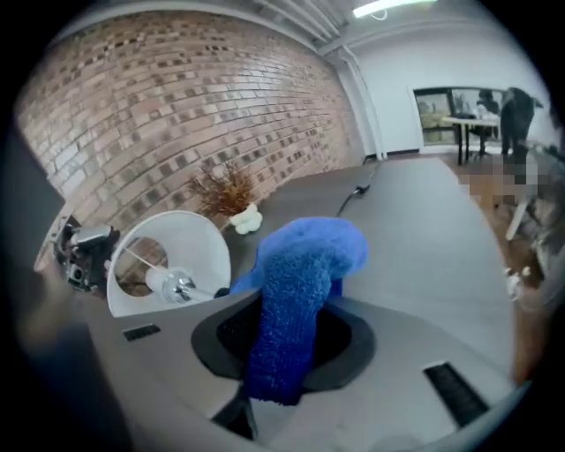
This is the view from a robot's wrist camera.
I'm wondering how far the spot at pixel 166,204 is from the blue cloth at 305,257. 0.567 m
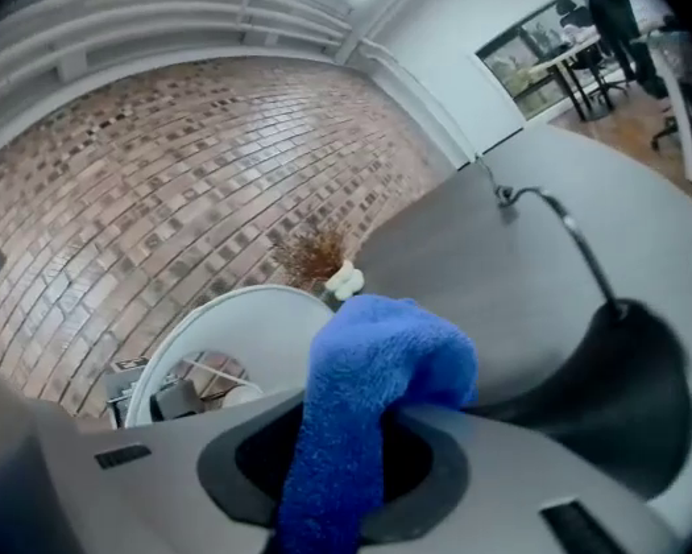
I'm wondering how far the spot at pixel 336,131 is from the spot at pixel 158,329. 1.426 m
